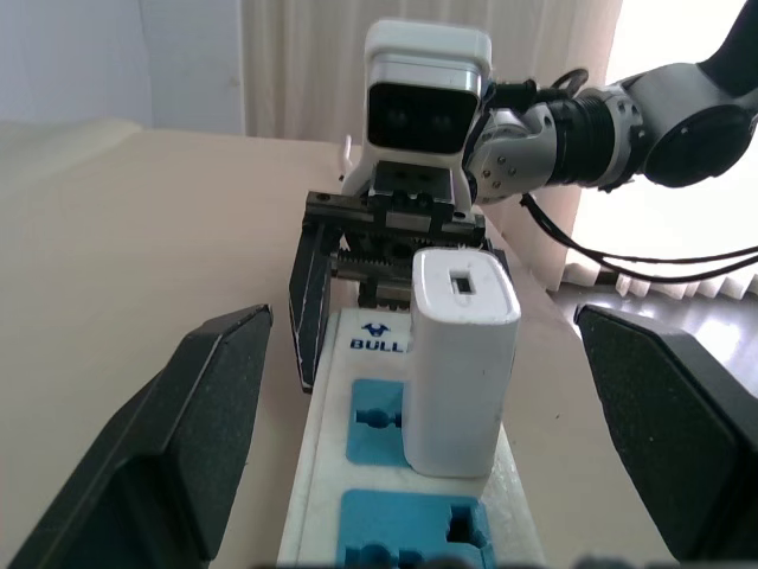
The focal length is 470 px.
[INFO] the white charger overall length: 6.1 cm
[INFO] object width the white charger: 2.4 cm
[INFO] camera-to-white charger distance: 10.7 cm
